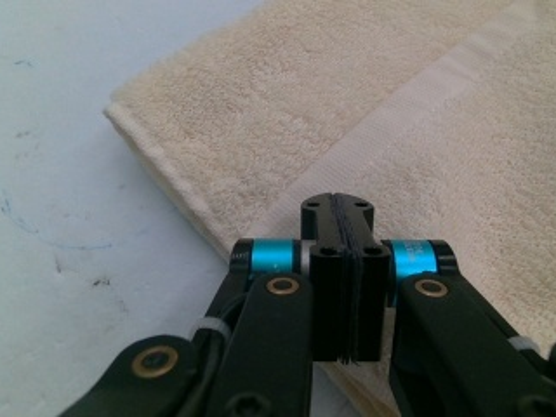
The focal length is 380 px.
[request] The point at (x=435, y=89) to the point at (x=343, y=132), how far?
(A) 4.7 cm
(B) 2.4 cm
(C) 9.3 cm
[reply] A
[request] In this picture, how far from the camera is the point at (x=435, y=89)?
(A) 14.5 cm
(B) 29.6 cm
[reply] A
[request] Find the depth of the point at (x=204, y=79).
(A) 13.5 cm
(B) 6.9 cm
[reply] A
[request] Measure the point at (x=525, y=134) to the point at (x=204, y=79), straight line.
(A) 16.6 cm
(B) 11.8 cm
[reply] B
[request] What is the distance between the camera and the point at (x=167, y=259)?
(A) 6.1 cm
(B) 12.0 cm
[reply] B
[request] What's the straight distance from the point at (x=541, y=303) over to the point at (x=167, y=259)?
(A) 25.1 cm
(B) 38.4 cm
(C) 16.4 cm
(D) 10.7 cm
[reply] D
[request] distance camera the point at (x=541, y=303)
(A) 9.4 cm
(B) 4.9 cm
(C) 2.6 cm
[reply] A
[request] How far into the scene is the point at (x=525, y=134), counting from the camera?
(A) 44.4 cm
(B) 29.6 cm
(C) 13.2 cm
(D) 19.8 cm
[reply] C
